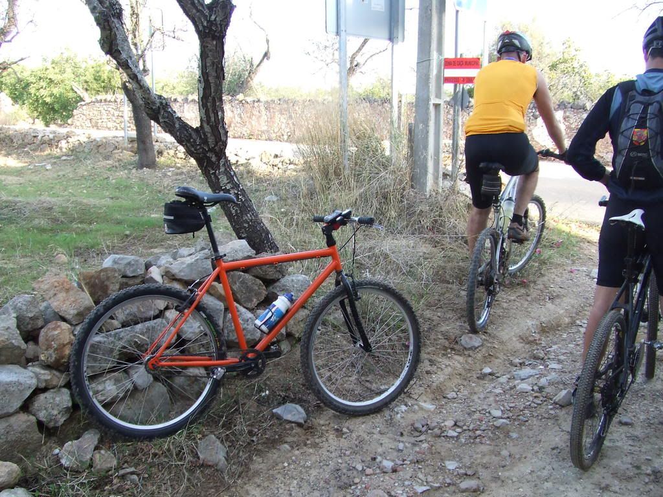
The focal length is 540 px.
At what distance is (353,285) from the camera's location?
122 inches

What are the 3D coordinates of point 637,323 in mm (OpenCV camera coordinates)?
(1495, 369, 2662)

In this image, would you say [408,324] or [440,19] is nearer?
[408,324]

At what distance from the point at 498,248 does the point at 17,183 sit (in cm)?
886

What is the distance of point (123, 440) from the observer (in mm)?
2730

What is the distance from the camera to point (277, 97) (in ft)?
62.2

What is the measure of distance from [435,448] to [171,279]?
73.3 inches

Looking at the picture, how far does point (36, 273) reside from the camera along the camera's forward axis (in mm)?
4250

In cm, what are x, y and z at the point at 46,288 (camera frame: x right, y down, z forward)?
(-155, 22, 297)

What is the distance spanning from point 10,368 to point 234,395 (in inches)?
45.3

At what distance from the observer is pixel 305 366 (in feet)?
9.82

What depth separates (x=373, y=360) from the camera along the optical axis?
355 cm

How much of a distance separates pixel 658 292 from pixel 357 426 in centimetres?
176

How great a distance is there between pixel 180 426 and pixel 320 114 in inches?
186

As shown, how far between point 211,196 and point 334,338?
1.19 m

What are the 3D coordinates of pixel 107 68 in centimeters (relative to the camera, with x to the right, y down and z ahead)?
(-1030, -825, 2500)

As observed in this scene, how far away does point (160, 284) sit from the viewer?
2.89 meters

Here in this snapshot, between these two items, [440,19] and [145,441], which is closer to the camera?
[145,441]

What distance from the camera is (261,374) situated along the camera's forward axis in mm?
3162

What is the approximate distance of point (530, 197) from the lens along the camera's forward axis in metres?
4.45

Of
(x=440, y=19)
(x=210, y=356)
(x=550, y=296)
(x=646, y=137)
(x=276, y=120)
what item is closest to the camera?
(x=646, y=137)

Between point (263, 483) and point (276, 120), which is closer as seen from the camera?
point (263, 483)

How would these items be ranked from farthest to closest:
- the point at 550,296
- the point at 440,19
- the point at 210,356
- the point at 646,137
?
1. the point at 440,19
2. the point at 550,296
3. the point at 210,356
4. the point at 646,137
